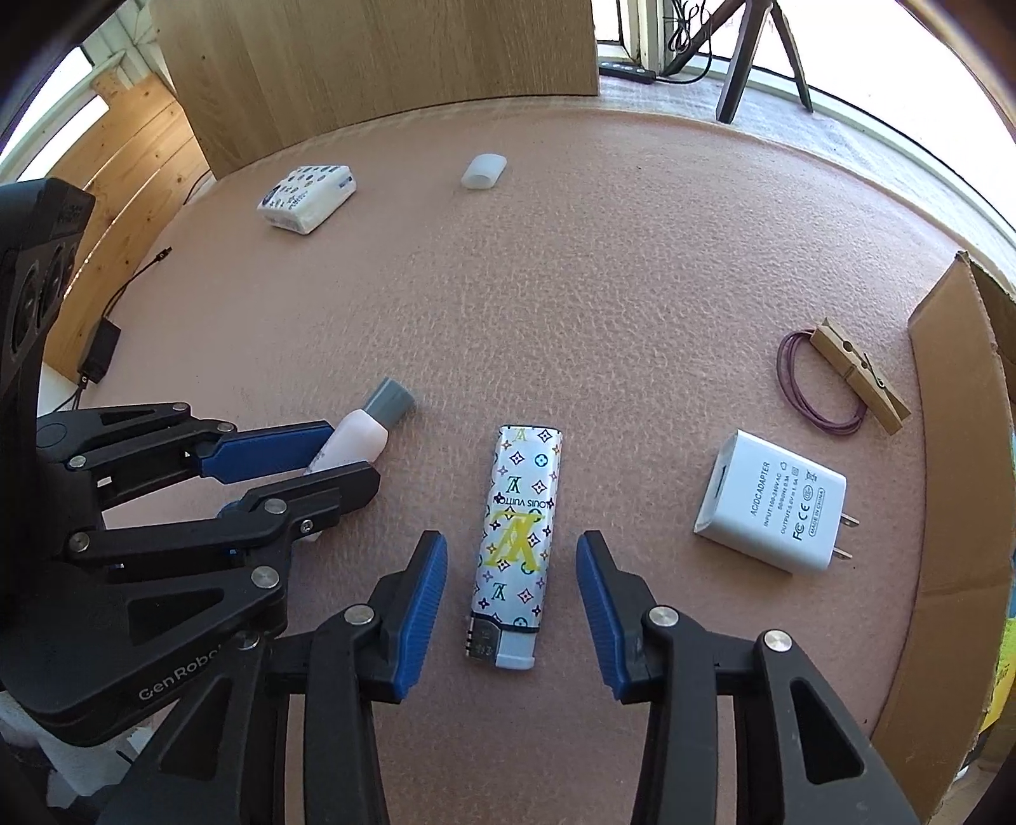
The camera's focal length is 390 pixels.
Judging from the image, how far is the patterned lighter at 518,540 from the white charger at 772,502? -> Best guess: 0.082 m.
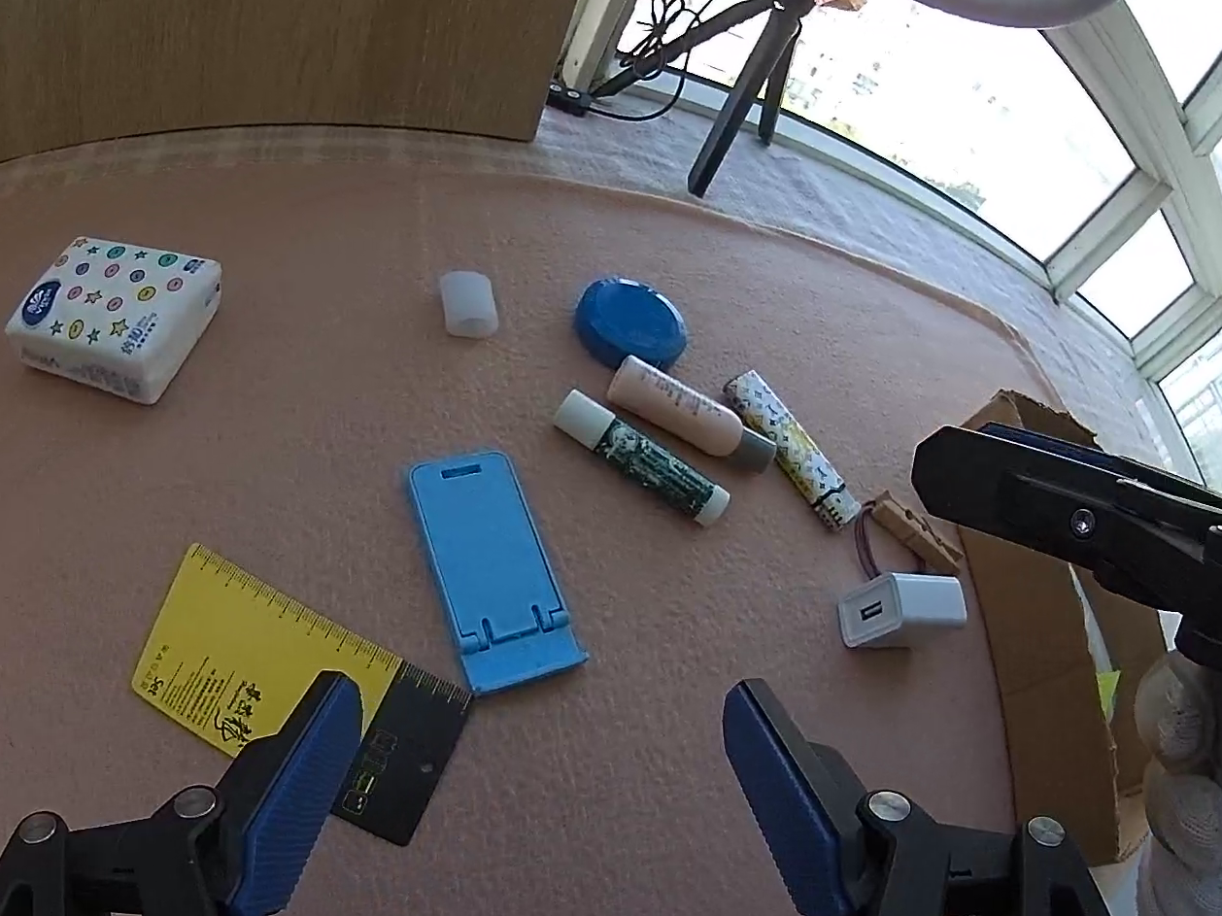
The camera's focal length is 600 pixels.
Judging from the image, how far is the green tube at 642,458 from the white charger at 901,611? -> Best guess: 0.115 m.
